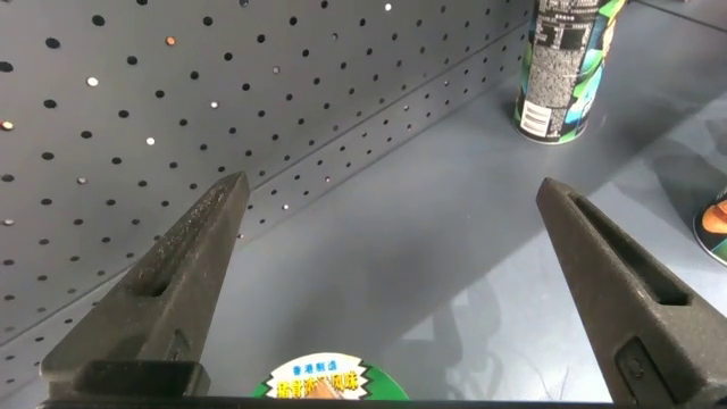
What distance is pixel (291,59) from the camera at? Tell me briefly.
That's 26.5 centimeters.
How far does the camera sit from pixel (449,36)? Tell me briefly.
That's 33.0 centimeters.
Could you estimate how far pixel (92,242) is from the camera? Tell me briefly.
I'd say 27.4 centimeters.
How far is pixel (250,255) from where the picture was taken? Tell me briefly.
It's about 34.9 centimeters away.
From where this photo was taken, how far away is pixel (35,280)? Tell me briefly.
Looks like 26.9 centimeters.
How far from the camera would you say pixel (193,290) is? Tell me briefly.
It's roughly 8.5 centimeters from the lens.
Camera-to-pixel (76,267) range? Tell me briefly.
Close to 28.1 centimeters.
